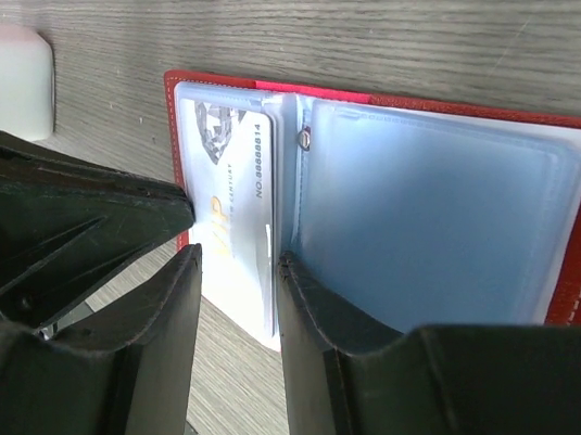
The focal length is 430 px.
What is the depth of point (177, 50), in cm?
18.3
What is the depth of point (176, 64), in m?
0.186
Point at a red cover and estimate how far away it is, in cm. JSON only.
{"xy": [570, 306], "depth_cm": 9.1}
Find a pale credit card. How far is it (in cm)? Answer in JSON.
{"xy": [225, 140], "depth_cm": 15.0}
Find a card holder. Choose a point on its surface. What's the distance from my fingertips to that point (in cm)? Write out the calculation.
Where the fingertips would meet: pixel (236, 257), depth: about 14.9 cm
Card holder: pixel (434, 221), depth: about 10.4 cm
Forward = object depth - fingertip depth = 10.4 - 14.9 = -4.5 cm
Right of the fingertips: about 5.0 cm
Down from the fingertips: about -1.4 cm
Straight-line distance = sqrt(forward^2 + right^2 + down^2) = sqrt((-4.5)^2 + 5.0^2 + (-1.4)^2) = 6.9 cm
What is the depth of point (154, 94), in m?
0.204
